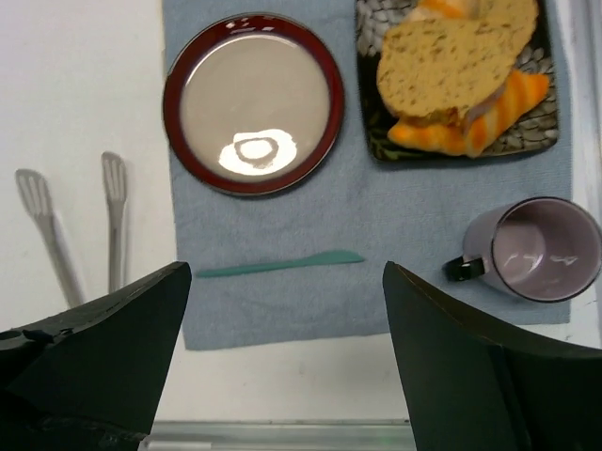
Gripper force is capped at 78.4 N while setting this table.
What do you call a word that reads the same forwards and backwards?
A palindrome
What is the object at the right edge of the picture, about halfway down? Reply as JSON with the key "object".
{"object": "mug"}
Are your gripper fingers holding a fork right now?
No, nothing is held between my gripper fingers.
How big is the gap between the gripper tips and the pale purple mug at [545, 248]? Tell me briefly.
About 33.8 cm.
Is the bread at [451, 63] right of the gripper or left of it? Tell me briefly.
Right.
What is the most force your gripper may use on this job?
78.4 N
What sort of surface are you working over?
It's a white tabletop, partly covered by a blue-grey cloth.
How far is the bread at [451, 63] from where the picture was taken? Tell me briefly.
About 30.9 cm.
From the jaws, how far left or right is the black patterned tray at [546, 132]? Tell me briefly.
Something like 25.0 cm right.
